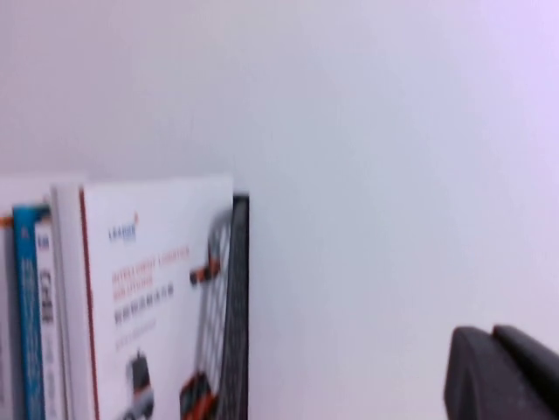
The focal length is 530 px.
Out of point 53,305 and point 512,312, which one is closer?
point 53,305

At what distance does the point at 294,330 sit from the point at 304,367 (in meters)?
0.045

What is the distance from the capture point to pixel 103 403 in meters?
0.373

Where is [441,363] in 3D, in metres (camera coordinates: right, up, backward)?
(0.181, -0.157, -0.568)

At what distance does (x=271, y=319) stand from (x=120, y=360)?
0.230 meters

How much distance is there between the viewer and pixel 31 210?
0.365 meters

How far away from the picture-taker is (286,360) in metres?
0.599

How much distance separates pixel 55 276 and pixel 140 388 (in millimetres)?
119

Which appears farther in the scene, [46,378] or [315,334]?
[315,334]

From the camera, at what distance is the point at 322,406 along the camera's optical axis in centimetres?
60.1

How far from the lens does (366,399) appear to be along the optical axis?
1.937 ft

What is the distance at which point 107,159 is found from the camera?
590 millimetres

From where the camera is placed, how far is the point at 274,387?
0.605 meters

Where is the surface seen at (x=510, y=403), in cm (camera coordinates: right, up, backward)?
(3.7, -2.9, -8.2)

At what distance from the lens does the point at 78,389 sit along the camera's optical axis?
364 millimetres

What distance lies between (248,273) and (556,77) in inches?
14.30

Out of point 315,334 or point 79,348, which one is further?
point 315,334

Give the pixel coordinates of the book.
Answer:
(158, 290)
